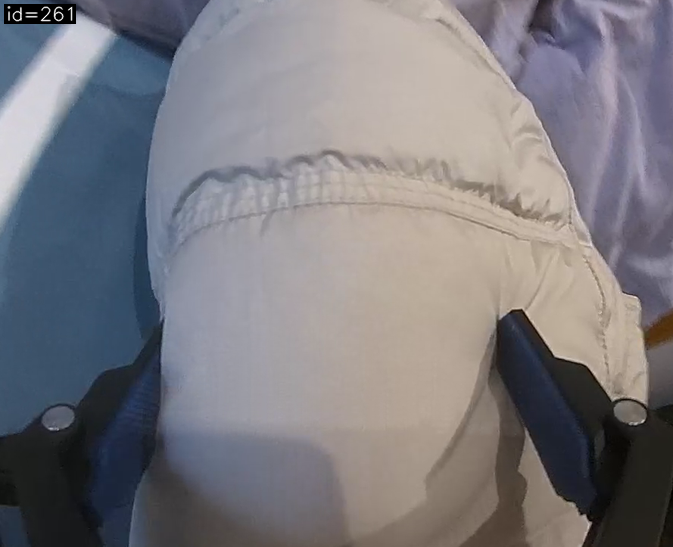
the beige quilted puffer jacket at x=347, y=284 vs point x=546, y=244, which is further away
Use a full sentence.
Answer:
Of the beige quilted puffer jacket at x=347, y=284 and point x=546, y=244, the one sitting further away is point x=546, y=244.
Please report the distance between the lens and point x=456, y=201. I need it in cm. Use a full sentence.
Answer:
Seen from the camera, point x=456, y=201 lies at a depth of 11.4 cm.
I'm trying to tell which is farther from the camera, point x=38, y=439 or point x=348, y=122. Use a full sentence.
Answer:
Of the pair point x=38, y=439 and point x=348, y=122, the one farther out is point x=348, y=122.
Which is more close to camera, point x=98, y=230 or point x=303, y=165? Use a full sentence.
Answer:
Measured from the camera, the closer of point x=98, y=230 and point x=303, y=165 is point x=303, y=165.
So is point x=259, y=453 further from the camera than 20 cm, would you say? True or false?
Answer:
false
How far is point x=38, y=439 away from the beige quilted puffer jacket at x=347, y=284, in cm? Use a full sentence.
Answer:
The Euclidean distance from point x=38, y=439 to the beige quilted puffer jacket at x=347, y=284 measures 7.1 cm.
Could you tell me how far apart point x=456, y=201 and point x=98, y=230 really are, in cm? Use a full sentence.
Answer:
Going straight from point x=456, y=201 to point x=98, y=230 covers 16.2 cm.
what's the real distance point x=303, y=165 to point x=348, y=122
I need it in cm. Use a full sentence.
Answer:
A string stretched from point x=303, y=165 to point x=348, y=122 would measure 1.5 cm.
